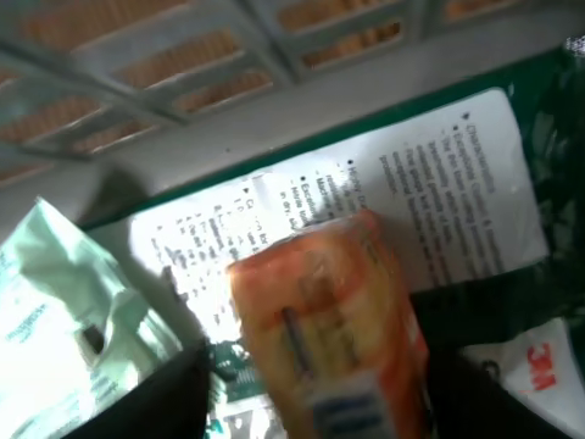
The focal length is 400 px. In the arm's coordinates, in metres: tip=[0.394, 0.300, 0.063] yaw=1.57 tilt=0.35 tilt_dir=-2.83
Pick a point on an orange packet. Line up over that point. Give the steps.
Orange packet: pixel (332, 318)
Where the gripper would land: (312, 360)
Error right in the picture ≈ 0.006 m
Error up in the picture ≈ 0.019 m
Picture right, in the arm's axes = (cos(yaw), sin(yaw)) = (cos(1.57), sin(1.57)) = (0.001, 1.000)
Picture up, in the arm's axes = (-sin(yaw), cos(yaw)) = (-1.000, 0.001)
Move = error right × picture right + error up × picture up = 0.006 × (0.001, 1.000) + 0.019 × (-1.000, 0.001) = (-0.019, 0.006) m
New position = tip + move = (0.394, 0.300) + (-0.019, 0.006) = (0.375, 0.306) m
Distance to move = √((-0.019)² + 0.006²) = 0.01992 m
Lined up before moving (within 0.02 m)? 0.01992 < 0.02, so yes
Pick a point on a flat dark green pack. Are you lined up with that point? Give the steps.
Flat dark green pack: pixel (435, 183)
Where the gripper would land: (312, 360)
Error right in the picture ≈ 0.033 m
Error up in the picture ≈ 0.042 m
Picture right, in the arm's axes = (cos(yaw), sin(yaw)) = (cos(1.57), sin(1.57)) = (0.001, 1.000)
Picture up, in the arm's axes = (-sin(yaw), cos(yaw)) = (-1.000, 0.001)
Move = error right × picture right + error up × picture up = 0.033 × (0.001, 1.000) + 0.042 × (-1.000, 0.001) = (-0.042, 0.033) m
New position = tip + move = (0.394, 0.300) + (-0.042, 0.033) = (0.352, 0.333) m
Distance to move = √((-0.042)² + 0.033²) = 0.053 m
Lined up (within 0.02 m)? 0.053 ≥ 0.02, so no
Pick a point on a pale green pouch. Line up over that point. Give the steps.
Pale green pouch: pixel (33, 318)
Where the gripper would land: (312, 360)
Error right in the picture ≈ -0.084 m
Error up in the picture ≈ 0.001 m
Picture right, in the arm's axes = (cos(yaw), sin(yaw)) = (cos(1.57), sin(1.57)) = (0.001, 1.000)
Picture up, in the arm's axes = (-sin(yaw), cos(yaw)) = (-1.000, 0.001)
Move = error right × picture right + error up × picture up = -0.084 × (0.001, 1.000) + 0.001 × (-1.000, 0.001) = (-0.001, -0.084) m
New position = tip + move = (0.394, 0.300) + (-0.001, -0.084) = (0.393, 0.216) m
Distance to move = √((-0.001)² + (-0.084)²) = 0.084 m
Lined up before moving (within 0.02 m)? 0.084 ≥ 0.02, so no
